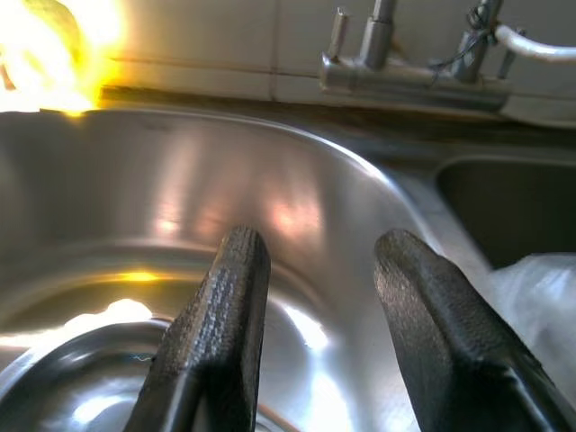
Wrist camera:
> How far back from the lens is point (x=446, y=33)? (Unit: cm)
37.8cm
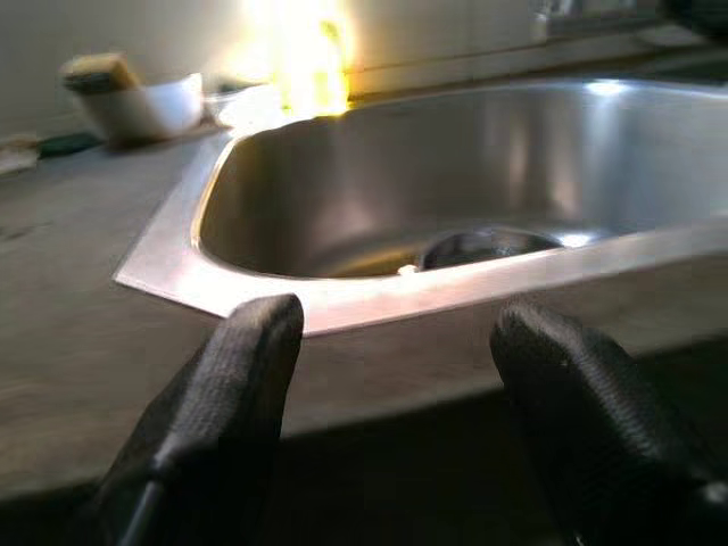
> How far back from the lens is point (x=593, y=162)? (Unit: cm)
53.4cm
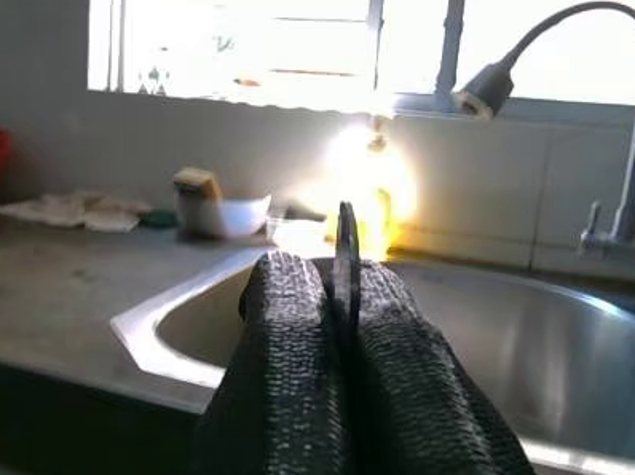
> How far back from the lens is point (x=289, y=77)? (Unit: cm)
100.5cm
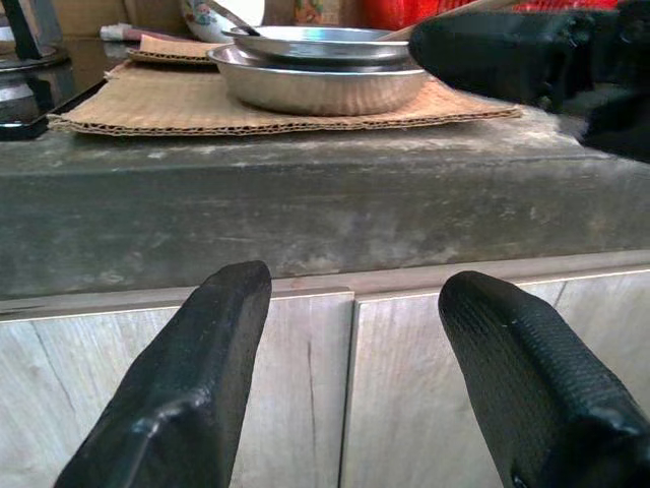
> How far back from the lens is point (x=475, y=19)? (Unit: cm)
15.8cm
